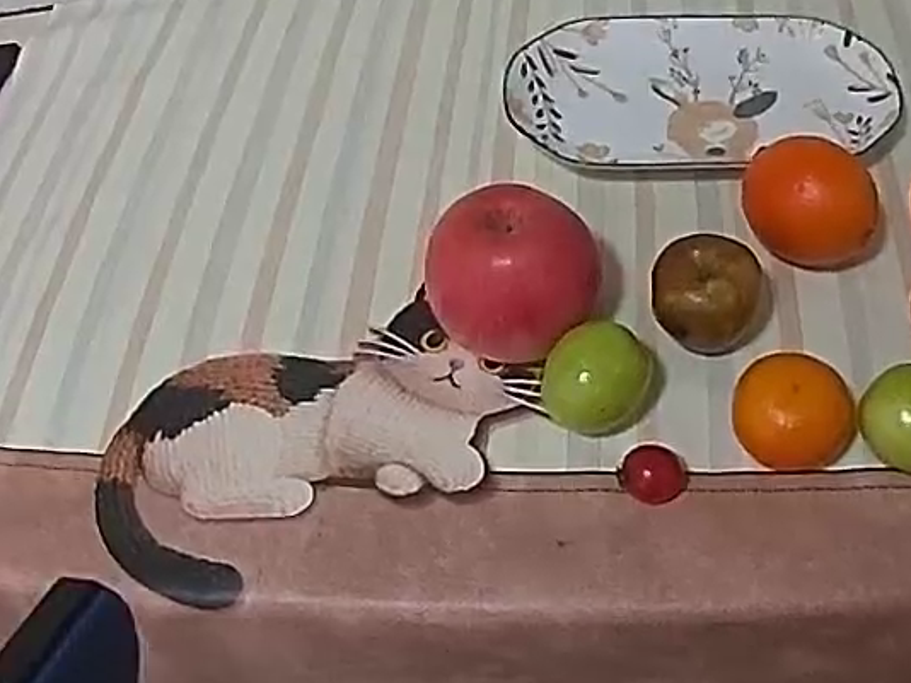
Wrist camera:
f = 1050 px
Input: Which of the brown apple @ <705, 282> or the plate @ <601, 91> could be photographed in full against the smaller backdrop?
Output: the brown apple
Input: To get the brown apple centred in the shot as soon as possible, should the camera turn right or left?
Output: right
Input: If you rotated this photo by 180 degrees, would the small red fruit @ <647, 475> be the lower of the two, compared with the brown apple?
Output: no
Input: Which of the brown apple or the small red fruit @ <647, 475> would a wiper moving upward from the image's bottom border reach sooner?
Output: the small red fruit
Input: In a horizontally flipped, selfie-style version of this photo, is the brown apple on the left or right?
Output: left
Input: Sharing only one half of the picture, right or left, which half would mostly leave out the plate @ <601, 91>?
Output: left
